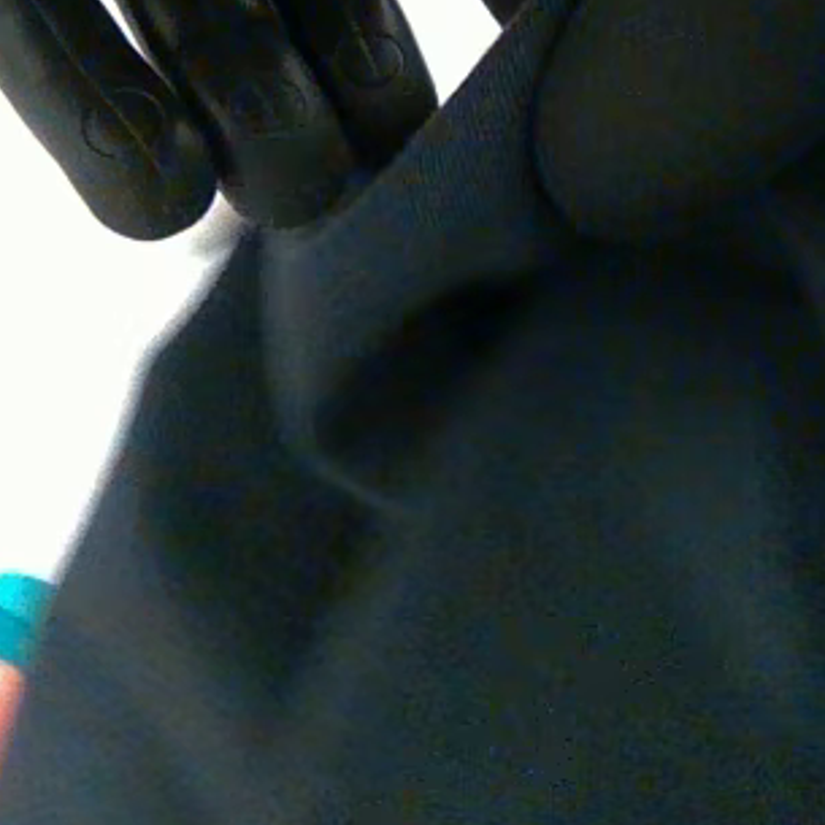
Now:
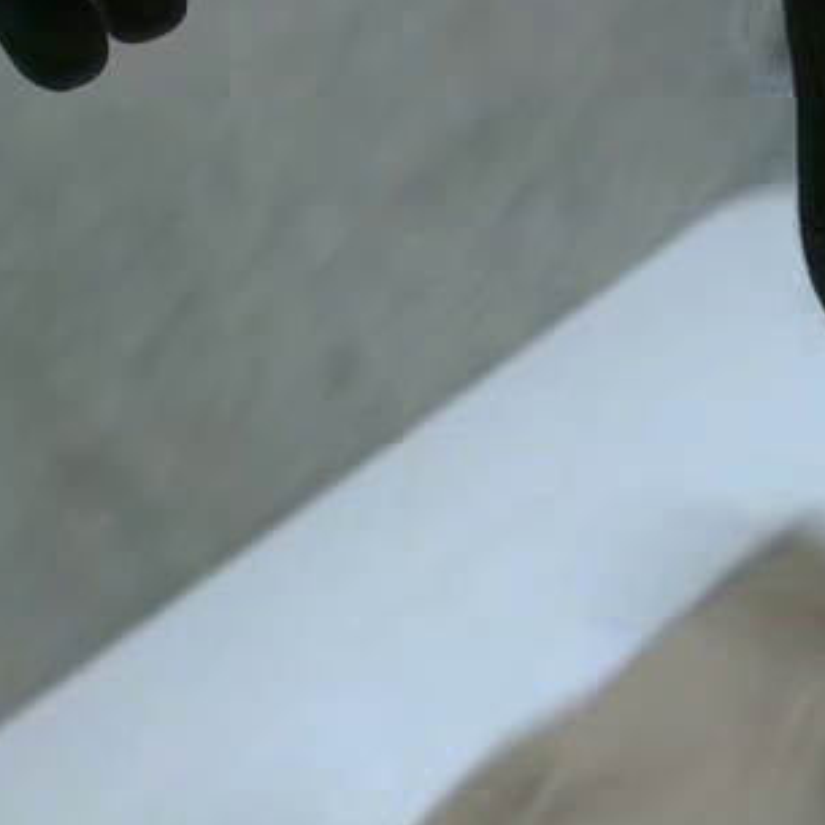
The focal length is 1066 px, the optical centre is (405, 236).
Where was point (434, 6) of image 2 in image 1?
out of view
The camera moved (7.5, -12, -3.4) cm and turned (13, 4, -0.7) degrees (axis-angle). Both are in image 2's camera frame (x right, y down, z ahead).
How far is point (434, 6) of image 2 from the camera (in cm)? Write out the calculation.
Match in image 1: out of view, so can't triangulate
Depth by eye ≈ 79.7 cm
